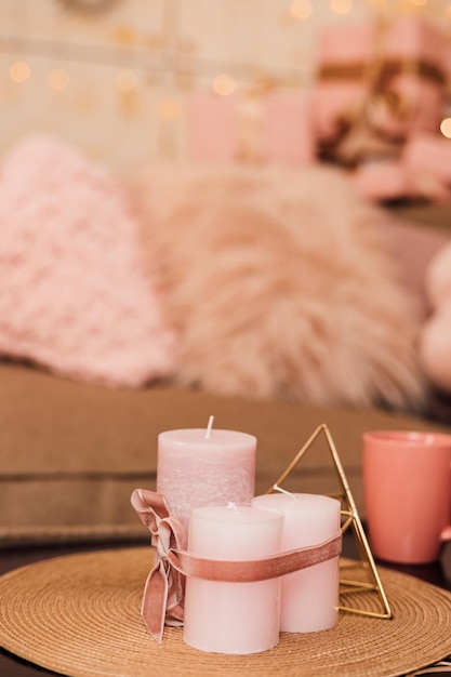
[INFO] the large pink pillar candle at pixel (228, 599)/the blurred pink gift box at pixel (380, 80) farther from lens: The blurred pink gift box
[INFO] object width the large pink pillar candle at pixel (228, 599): 6.7 cm
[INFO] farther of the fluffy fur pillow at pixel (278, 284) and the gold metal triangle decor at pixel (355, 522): The fluffy fur pillow
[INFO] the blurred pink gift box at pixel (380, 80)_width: 25.8 cm
